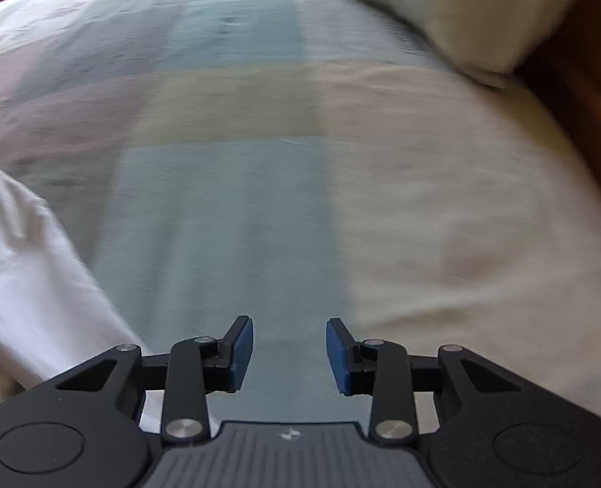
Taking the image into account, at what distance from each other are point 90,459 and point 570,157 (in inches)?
17.82

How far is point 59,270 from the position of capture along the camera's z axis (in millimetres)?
208

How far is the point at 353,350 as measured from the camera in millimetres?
106

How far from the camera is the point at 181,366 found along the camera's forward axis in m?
0.085

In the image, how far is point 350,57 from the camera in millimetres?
365

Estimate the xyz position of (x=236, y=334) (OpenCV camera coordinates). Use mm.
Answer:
(-22, 31, 118)

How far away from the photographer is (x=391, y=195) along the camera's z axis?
0.258 metres

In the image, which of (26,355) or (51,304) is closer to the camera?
(26,355)

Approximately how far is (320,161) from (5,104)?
42.6 centimetres

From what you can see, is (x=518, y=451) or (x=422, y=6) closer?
(x=518, y=451)

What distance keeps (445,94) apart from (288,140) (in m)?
0.191

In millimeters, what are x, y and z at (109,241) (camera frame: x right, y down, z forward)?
(-135, -1, 225)

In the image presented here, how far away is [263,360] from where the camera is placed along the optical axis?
190mm

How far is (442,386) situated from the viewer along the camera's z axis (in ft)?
0.280

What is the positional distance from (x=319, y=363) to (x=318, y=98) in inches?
9.42

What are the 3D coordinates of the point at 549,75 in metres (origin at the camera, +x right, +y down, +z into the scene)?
(0.332, -0.220, 0.343)

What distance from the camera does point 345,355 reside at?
4.16 inches

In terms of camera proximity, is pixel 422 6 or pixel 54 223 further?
pixel 422 6

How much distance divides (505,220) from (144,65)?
408 millimetres

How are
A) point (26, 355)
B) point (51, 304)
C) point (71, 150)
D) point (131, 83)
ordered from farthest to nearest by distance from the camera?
1. point (131, 83)
2. point (71, 150)
3. point (51, 304)
4. point (26, 355)

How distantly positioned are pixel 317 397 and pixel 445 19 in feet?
1.383

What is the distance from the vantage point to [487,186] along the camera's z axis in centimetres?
27.0

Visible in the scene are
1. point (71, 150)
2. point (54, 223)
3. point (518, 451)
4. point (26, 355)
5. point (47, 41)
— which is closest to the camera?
point (518, 451)
